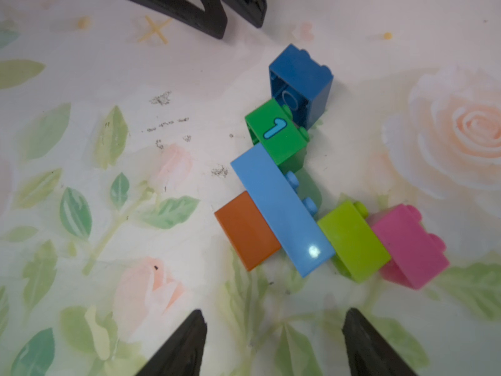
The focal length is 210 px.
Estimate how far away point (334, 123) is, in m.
0.14
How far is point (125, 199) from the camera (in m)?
0.14
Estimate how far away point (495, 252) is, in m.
0.12
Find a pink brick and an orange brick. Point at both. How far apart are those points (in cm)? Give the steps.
Pink brick: at (414, 247), depth ≈ 9.4 cm
Orange brick: at (247, 230), depth ≈ 10.2 cm
Difference across the image ≈ 7.6 cm
Depth difference = 10.2 - 9.4 = 0.8 cm
Total distance = sqrt(difference across the image^2 + depth difference^2) = sqrt(7.6^2 + 0.8^2) = 7.6 cm
